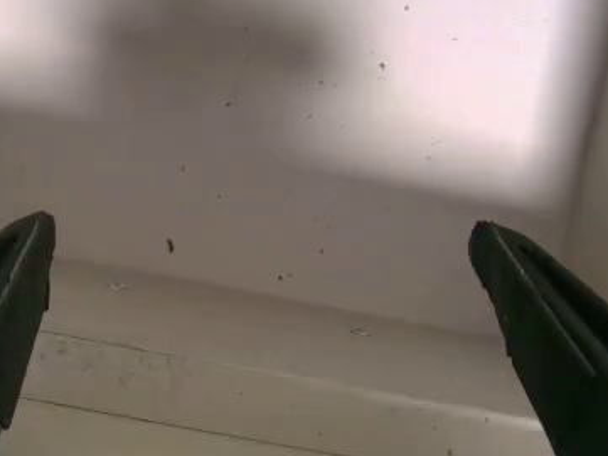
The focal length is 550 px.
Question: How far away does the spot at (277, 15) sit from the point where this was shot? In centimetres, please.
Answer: 26.5 centimetres

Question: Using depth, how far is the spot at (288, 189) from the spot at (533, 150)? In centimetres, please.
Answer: 11.8 centimetres

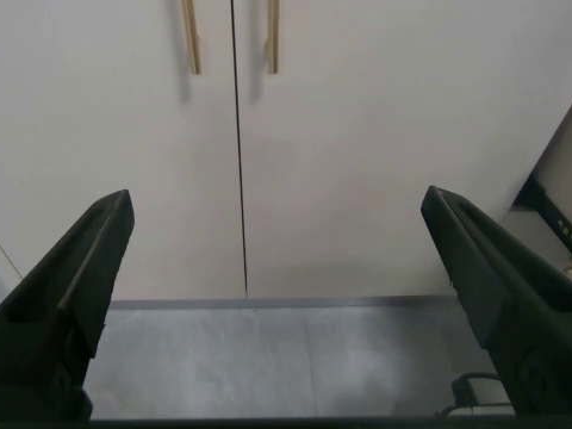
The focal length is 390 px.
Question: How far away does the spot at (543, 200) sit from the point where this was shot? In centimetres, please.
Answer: 61.3 centimetres

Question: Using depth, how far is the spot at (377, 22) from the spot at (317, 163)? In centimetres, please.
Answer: 19.4 centimetres

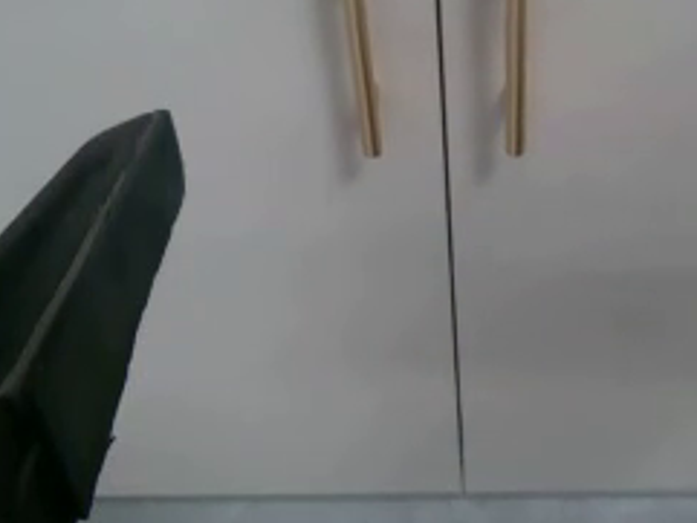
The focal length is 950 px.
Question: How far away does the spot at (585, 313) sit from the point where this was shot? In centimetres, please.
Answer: 70.7 centimetres

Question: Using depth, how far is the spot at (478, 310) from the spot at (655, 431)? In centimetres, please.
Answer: 23.9 centimetres

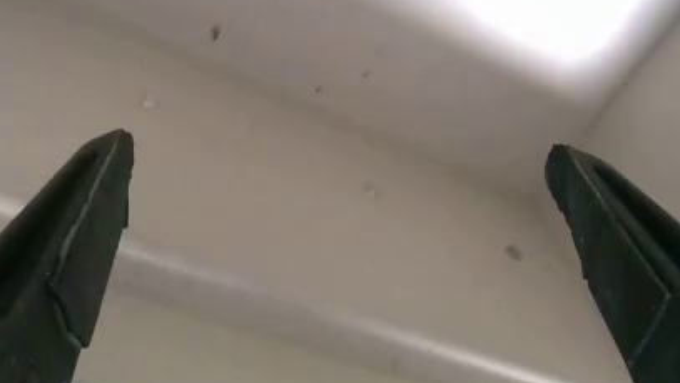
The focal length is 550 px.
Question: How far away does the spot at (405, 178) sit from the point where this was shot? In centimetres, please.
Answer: 26.5 centimetres

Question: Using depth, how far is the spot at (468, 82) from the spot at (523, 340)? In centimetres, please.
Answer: 13.1 centimetres

